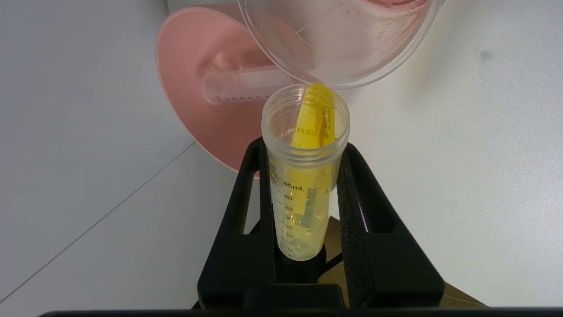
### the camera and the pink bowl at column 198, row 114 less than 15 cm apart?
no

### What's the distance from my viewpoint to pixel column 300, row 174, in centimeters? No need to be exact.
11

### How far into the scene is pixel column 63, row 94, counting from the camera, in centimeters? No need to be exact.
25

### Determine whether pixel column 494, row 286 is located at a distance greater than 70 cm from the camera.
no

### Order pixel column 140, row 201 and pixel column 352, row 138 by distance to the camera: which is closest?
pixel column 352, row 138

